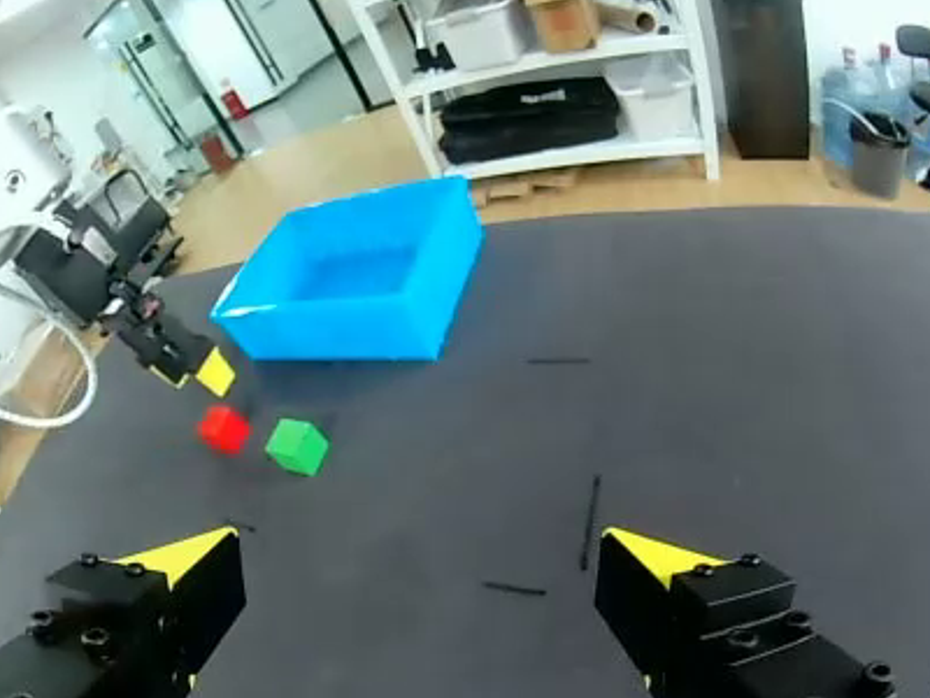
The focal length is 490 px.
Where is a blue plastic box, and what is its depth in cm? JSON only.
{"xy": [356, 278], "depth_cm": 51.0}
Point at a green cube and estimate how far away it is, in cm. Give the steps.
Location: (301, 447)
Endpoints: (272, 433), (324, 459)
Span in the image = √((324 − 272)² + (459 − 433)²) = 58 px
True span ≈ 4.5 cm
Depth = focal length × true span ÷ span in the image = 490 × 4.5 ÷ 58 = 38.0 cm
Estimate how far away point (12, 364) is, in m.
2.729
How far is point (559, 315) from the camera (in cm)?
37.3
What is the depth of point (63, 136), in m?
3.186
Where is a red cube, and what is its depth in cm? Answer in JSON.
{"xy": [222, 429], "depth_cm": 39.8}
